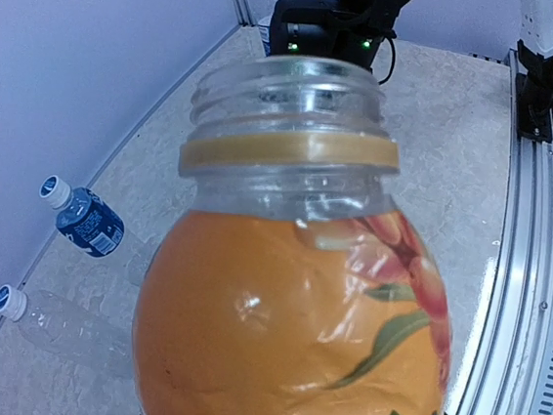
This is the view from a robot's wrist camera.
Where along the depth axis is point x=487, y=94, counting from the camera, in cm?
~55.7 centimetres.
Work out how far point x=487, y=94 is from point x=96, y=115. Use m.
~0.778 metres.
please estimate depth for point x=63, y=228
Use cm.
~34.6 centimetres.
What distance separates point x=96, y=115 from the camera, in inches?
~24.6 inches.
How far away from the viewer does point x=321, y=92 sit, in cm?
~6.5 centimetres.
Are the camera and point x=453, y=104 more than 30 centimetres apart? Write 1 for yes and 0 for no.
1
